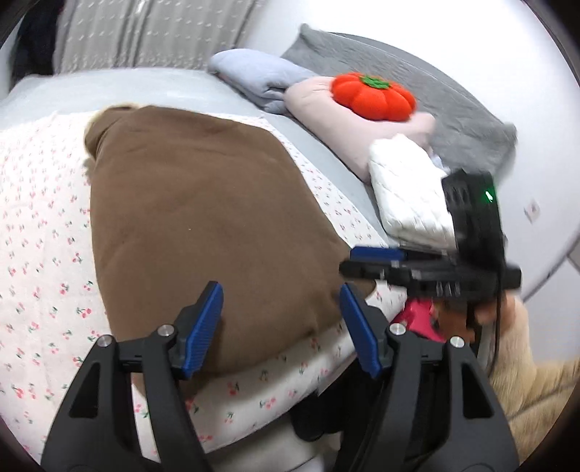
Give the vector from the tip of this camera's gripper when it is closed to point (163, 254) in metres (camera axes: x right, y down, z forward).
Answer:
(-0.083, -0.021, 0.012)

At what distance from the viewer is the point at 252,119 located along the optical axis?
66.1 centimetres

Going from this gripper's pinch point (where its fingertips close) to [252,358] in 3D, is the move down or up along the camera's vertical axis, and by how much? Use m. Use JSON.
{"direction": "down", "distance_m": 0.051}

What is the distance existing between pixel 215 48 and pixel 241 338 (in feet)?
8.305

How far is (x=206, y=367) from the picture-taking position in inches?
4.65

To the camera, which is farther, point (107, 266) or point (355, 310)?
point (107, 266)

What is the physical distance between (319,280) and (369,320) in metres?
0.118

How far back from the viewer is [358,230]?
17.51 inches

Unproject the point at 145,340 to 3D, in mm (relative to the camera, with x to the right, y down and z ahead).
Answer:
(-50, 39, 65)

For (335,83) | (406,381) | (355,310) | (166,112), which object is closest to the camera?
(406,381)

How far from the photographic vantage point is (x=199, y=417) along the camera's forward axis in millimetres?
140

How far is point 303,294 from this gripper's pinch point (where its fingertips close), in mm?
54

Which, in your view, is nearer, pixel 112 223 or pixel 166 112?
pixel 112 223

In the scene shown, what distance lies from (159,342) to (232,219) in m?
0.133

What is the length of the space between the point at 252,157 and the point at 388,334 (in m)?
0.234

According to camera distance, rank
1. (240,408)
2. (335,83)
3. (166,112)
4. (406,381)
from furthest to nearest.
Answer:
1. (335,83)
2. (166,112)
3. (240,408)
4. (406,381)

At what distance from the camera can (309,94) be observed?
0.704 m

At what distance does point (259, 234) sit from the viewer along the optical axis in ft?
0.633

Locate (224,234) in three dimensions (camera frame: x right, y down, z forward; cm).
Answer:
(-4.5, -0.1, 17.5)

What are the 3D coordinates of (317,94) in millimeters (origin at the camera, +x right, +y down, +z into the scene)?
(136, -513, 690)

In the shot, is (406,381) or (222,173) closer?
(406,381)

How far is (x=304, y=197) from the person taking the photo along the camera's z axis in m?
0.255

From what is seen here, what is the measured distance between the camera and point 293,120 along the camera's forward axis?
0.835 m

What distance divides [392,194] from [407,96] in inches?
19.38

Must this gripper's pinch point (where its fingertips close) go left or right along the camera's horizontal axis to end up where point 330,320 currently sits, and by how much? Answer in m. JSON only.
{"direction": "right", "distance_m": 0.046}

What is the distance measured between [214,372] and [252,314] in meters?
0.049

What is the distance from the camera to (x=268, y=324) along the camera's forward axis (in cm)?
14.9
